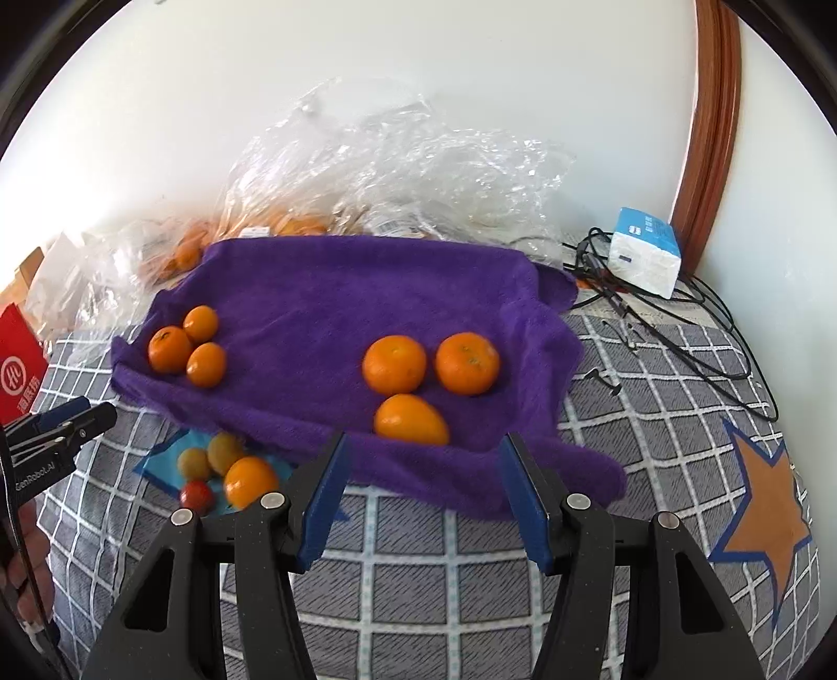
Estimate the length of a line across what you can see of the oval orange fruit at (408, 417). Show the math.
Physical size ≈ 3.9 cm
Endpoints: (376, 412), (446, 424)
Size in pixels = √((446 - 376)² + (424 - 412)²) = 71 px
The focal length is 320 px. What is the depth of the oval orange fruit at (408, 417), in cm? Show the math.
Depth = focal length · physical size / size in pixels = 320 · 3.9 / 71 = 17.6 cm
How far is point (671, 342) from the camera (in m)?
0.245
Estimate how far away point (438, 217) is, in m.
0.313
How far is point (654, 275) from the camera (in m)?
0.291
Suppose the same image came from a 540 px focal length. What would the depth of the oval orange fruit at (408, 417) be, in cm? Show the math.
Depth = focal length · physical size / size in pixels = 540 · 3.9 / 71 = 29.7 cm
